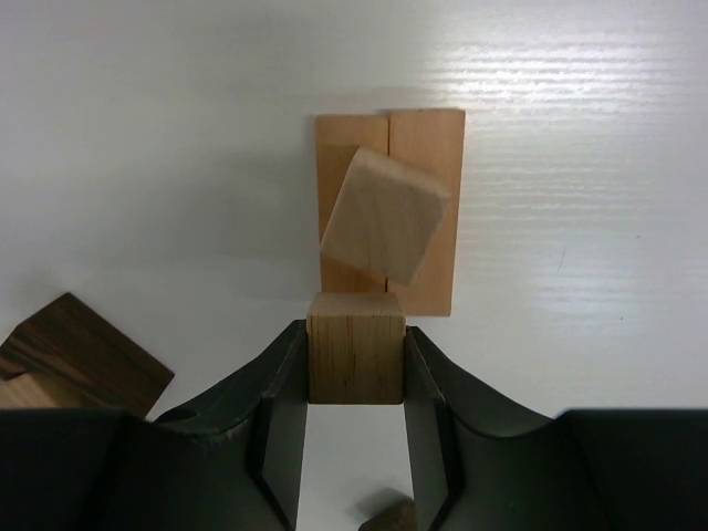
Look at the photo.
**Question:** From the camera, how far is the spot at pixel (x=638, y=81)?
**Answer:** Roughly 14.4 cm.

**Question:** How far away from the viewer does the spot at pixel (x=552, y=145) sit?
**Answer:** Maybe 15.4 cm.

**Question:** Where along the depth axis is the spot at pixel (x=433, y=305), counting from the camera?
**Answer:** I'd estimate 16.6 cm.

